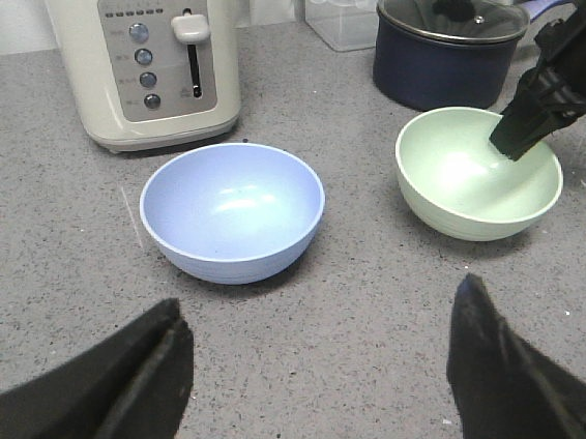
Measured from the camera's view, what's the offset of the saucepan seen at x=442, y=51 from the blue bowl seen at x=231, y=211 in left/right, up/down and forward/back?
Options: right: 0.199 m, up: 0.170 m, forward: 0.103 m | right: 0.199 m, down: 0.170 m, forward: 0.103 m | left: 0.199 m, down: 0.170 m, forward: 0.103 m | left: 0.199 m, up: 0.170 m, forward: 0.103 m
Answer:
right: 0.199 m, up: 0.170 m, forward: 0.103 m
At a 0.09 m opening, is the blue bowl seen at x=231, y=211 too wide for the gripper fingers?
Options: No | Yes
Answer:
Yes
